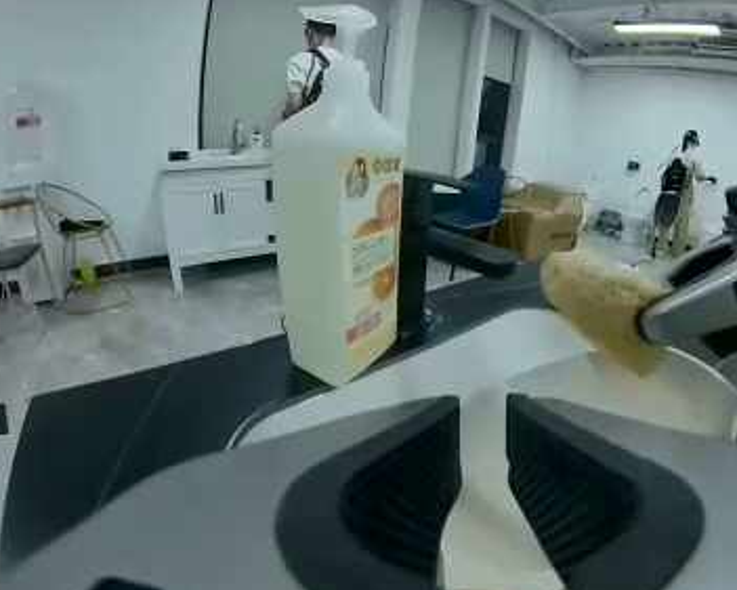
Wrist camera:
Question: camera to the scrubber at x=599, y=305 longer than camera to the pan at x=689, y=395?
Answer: No

